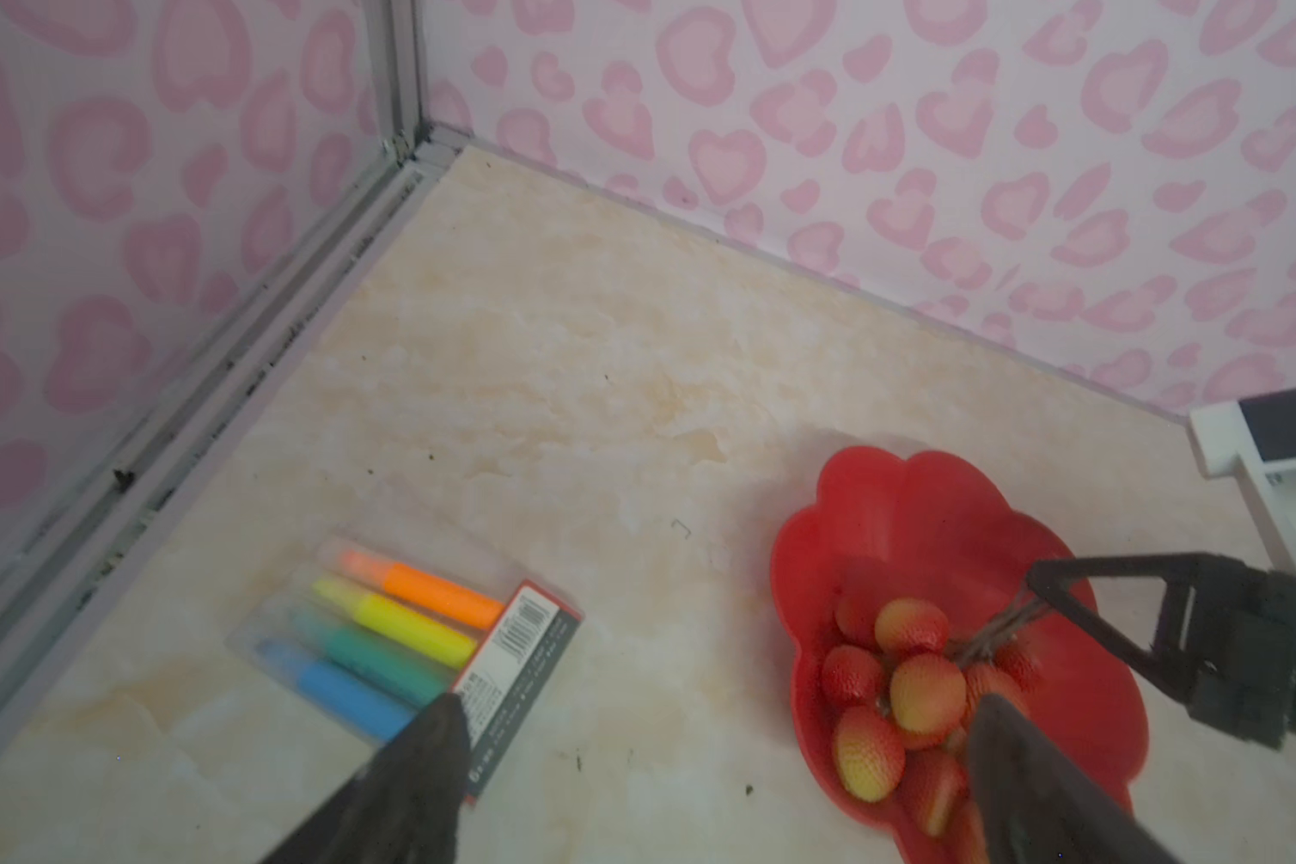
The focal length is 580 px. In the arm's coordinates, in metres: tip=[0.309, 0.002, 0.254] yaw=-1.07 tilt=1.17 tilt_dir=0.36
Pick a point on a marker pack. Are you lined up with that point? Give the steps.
Marker pack: at (410, 640)
Going straight down, the gripper lands at: (545, 841)
Gap right in the image ≈ -0.081 m
Gap up in the image ≈ 0.075 m
Image right, in the arm's axes = (cos(yaw), sin(yaw)) = (cos(-1.07), sin(-1.07)) = (0.480, -0.877)
Image up, in the arm's axes = (-sin(yaw), cos(yaw)) = (0.877, 0.480)
Move = gap right * image right + gap up * image up = -0.081 * (0.480, -0.877) + 0.075 * (0.877, 0.480) = (0.027, 0.107) m
Goal = tip + move = (0.309, 0.002) + (0.027, 0.107) = (0.336, 0.109) m
Length of the move = sqrt(0.027^2 + 0.107^2) = 0.110 m
Lined up (within 0.02 m)? 0.110 >= 0.02, so no
